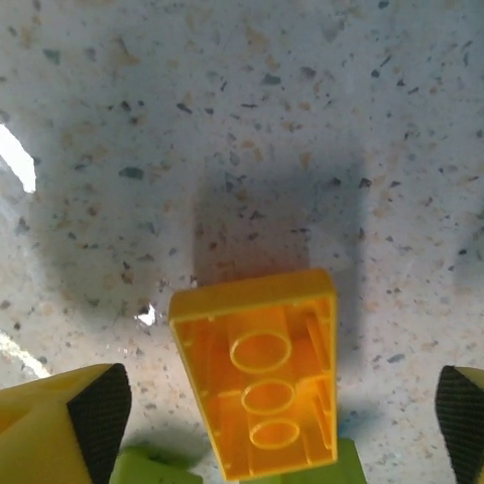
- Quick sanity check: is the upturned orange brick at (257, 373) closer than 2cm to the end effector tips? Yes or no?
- Yes
